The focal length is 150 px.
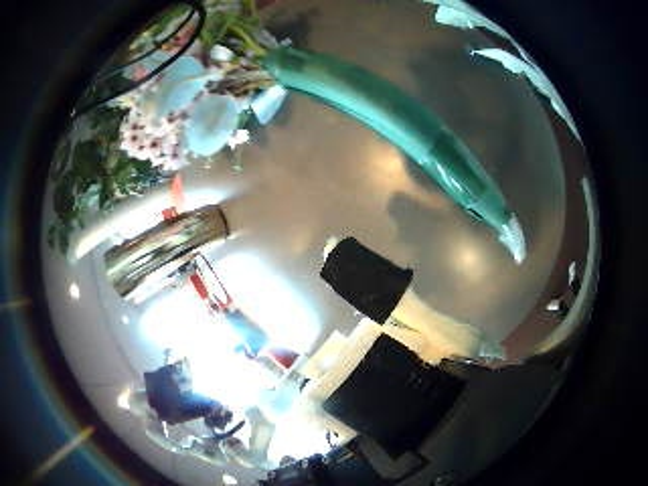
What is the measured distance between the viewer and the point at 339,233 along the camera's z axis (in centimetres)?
17.6

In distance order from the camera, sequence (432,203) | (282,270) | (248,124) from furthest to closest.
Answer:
1. (282,270)
2. (248,124)
3. (432,203)

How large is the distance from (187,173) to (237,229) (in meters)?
0.310

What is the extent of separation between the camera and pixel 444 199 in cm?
10.3

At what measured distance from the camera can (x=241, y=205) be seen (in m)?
0.256

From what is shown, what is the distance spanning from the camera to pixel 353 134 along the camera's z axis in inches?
4.80

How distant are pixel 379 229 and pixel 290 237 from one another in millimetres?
124

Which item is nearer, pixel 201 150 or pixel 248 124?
pixel 201 150

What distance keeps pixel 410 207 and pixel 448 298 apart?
0.363ft

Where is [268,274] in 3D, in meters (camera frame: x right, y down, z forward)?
(-0.102, 0.070, 0.293)

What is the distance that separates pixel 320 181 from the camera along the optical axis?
0.162 meters

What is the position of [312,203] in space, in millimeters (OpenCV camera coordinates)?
(-8, -43, 179)

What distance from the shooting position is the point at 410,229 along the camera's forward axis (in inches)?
5.16

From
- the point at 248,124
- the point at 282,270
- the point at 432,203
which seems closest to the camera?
the point at 432,203

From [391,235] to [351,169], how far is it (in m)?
0.076

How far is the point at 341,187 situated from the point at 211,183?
0.303 metres

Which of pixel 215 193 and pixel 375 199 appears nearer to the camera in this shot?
pixel 375 199

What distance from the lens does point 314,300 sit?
0.816ft

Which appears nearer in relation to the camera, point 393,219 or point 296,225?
point 393,219

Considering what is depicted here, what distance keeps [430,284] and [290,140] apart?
0.223 metres

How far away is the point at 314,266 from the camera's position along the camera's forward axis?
0.213 m

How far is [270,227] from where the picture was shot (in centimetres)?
23.5

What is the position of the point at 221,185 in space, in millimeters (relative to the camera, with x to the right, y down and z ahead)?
(-197, -110, 267)
